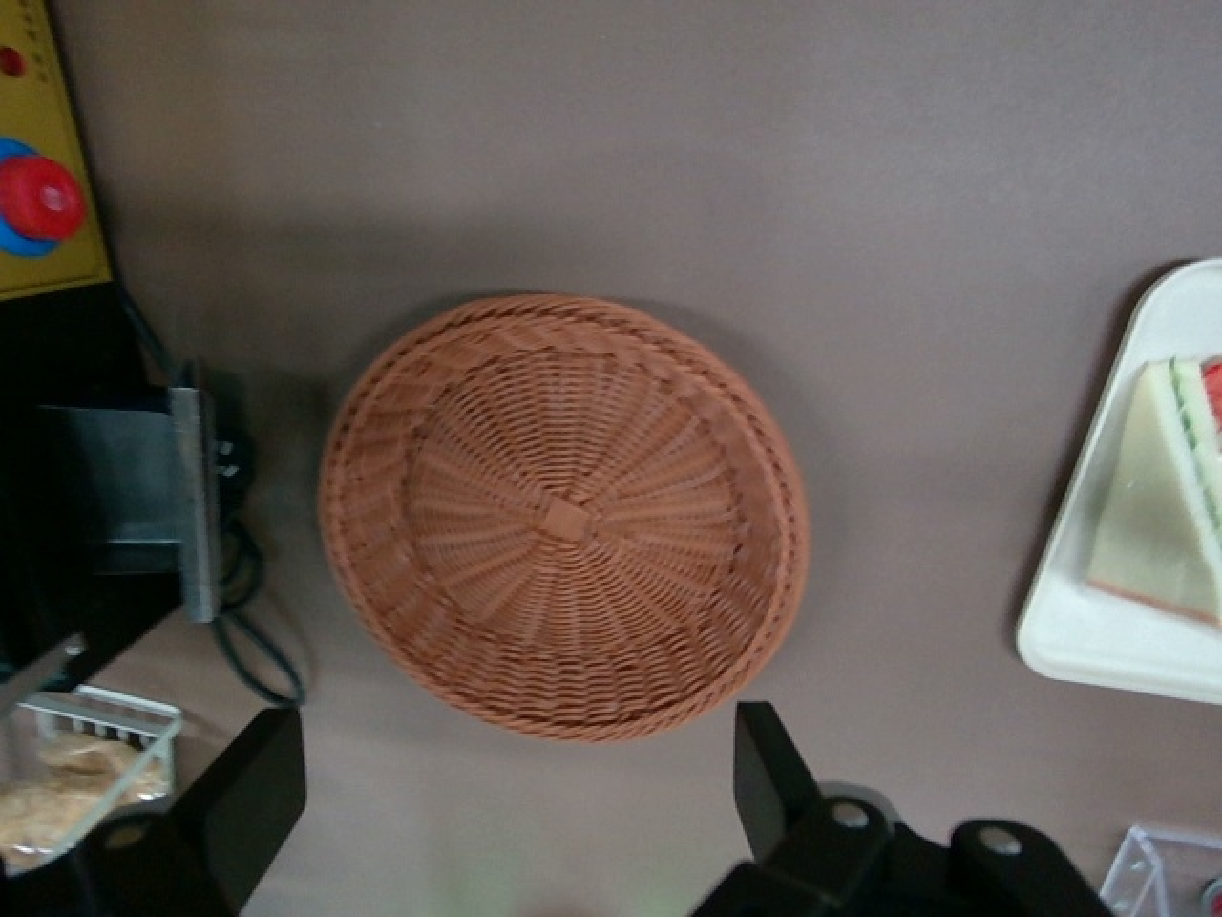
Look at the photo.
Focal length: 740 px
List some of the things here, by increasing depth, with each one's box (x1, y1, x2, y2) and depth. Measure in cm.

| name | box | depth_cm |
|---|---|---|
| sandwich wedge | [1086, 359, 1222, 625] | 40.1 |
| white rectangular plate | [1018, 258, 1222, 703] | 47.3 |
| brown wicker basket | [321, 294, 808, 741] | 47.7 |
| white plastic basket | [0, 686, 183, 864] | 58.8 |
| clear plastic container | [0, 686, 181, 873] | 59.3 |

